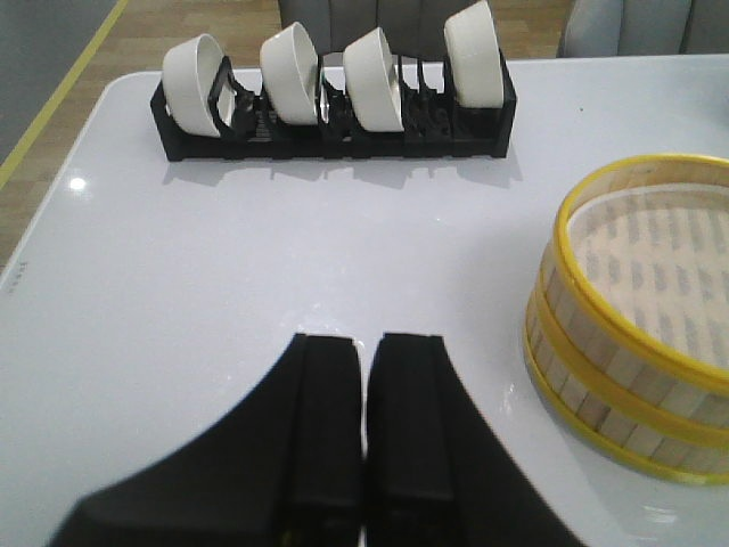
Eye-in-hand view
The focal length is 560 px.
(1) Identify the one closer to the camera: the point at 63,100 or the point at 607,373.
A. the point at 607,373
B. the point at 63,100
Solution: A
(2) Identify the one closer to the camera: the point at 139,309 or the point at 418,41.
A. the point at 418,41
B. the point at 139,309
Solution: B
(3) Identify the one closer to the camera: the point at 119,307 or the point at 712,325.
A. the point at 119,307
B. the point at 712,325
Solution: B
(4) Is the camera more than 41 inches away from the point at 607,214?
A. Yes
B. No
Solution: B
